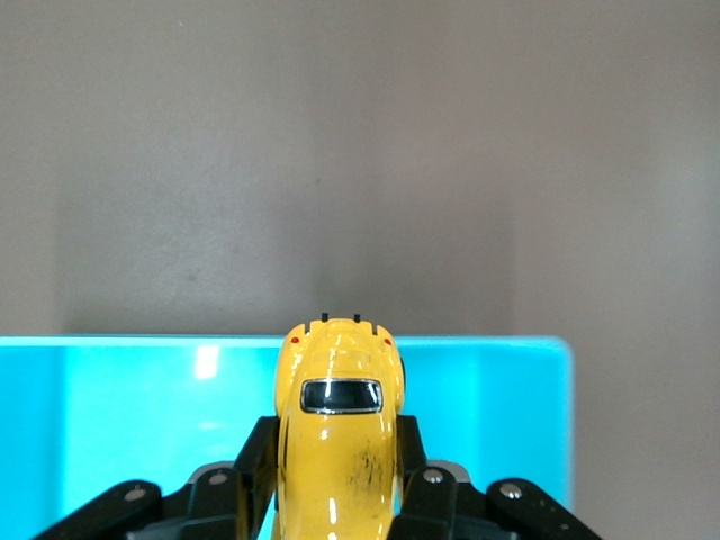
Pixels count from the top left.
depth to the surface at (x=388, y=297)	12.6 in
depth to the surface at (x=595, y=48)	14.1 in
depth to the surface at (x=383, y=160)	12.7 in
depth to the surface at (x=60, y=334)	11.1 in
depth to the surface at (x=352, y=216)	12.5 in
